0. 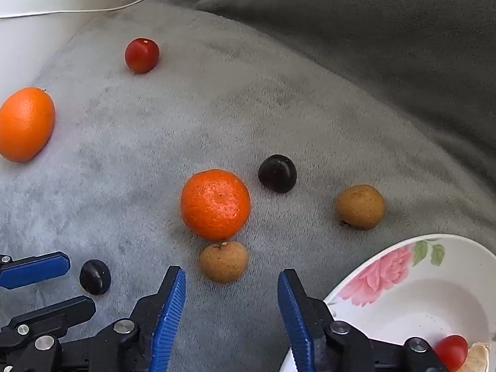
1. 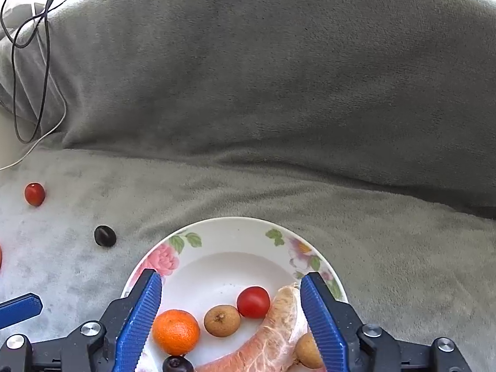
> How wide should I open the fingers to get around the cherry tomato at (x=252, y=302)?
approximately 2.5 cm
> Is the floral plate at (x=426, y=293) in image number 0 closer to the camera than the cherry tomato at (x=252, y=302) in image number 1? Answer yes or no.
yes
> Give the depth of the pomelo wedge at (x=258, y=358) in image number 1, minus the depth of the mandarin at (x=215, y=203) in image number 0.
2.3 cm
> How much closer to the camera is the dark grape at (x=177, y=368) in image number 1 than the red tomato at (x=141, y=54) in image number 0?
2.8 cm
